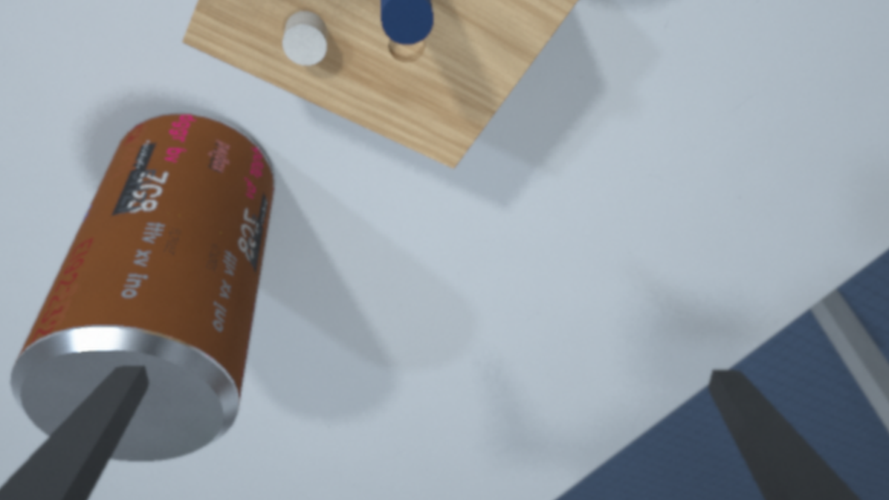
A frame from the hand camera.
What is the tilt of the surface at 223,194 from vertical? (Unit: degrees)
Approximately 0°.
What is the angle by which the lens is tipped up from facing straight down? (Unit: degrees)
Approximately 42°.
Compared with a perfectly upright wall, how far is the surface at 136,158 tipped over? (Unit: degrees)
Approximately 0°.
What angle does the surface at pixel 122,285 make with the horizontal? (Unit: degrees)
Approximately 90°.
